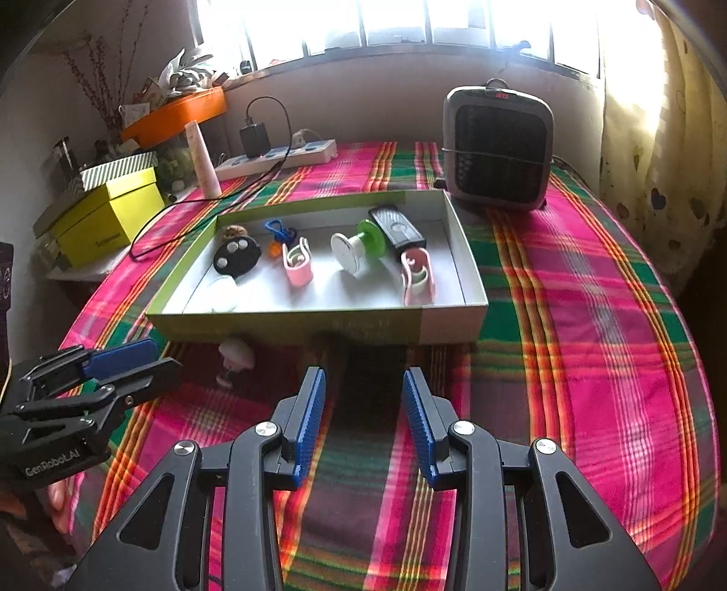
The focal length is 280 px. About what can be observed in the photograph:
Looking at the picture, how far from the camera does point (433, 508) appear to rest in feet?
0.35

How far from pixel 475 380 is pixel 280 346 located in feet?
0.41

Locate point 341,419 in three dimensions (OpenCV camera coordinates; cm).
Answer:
(-1.1, 6.3, 14.5)

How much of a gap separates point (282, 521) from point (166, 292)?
0.20 metres

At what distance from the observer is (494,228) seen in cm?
24.6

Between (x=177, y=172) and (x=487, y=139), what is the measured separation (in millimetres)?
646

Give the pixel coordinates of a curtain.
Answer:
(659, 137)

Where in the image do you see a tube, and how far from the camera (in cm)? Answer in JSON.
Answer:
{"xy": [202, 162], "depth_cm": 36.0}

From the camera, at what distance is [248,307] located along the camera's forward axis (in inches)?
8.32

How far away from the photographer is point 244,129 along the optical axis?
0.42 meters

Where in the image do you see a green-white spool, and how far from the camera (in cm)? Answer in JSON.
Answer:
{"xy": [357, 246], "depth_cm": 20.3}

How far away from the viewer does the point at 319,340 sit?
0.16m

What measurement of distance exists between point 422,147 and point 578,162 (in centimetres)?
39.5

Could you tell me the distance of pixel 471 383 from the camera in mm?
148

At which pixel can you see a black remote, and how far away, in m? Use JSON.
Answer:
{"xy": [398, 227], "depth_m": 0.220}

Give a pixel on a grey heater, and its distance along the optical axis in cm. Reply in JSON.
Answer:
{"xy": [498, 146], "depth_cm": 21.7}

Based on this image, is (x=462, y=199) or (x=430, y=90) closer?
(x=462, y=199)

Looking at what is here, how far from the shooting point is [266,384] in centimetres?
16.4

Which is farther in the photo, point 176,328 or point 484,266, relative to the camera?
point 484,266

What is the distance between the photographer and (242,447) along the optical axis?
0.07 meters

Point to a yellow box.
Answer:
(105, 216)

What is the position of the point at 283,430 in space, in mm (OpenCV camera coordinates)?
(-24, 39, 77)

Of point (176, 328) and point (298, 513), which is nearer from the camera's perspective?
point (298, 513)
